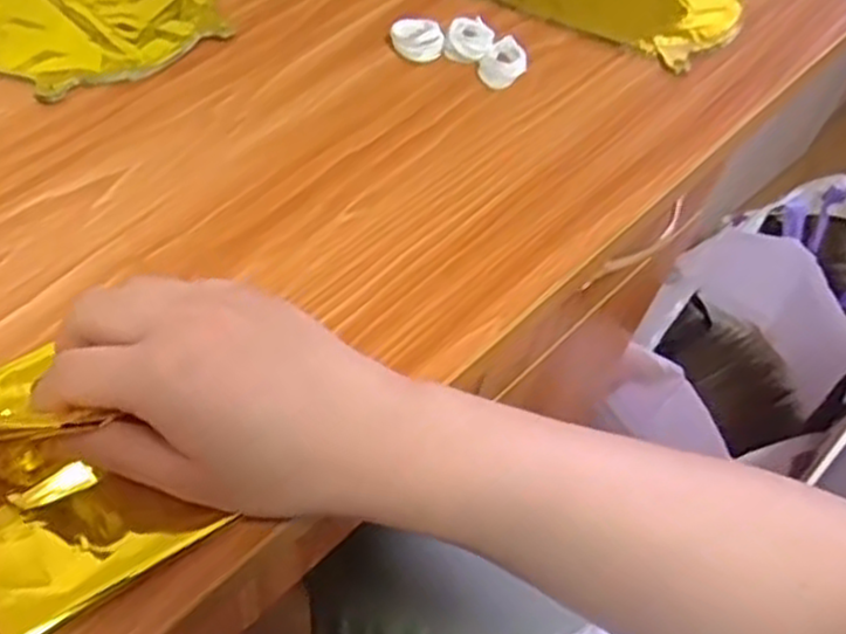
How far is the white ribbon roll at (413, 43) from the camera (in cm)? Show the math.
Edge pixels: (389, 38), (444, 38)
Physical size ≈ 3.2 cm
Apparent size = 444 - 389 = 55 px
Focal length ≈ 880 px
Distance from the camera = focal length · physical size / apparent size = 880 · 3.2 / 55 = 51.2 cm
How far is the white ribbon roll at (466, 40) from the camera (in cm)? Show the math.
Edge pixels: (444, 39), (494, 39)
Physical size ≈ 2.9 cm
Apparent size = 494 - 444 = 50 px
Distance from the camera = focal length · physical size / apparent size = 880 · 2.9 / 50 = 51.0 cm
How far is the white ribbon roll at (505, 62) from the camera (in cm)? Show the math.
Edge pixels: (482, 83), (521, 46)
Physical size ≈ 3.0 cm
Apparent size = √((521 - 482)² + (83 - 46)²) = 54 px
Distance from the camera = focal length · physical size / apparent size = 880 · 3.0 / 54 = 48.9 cm
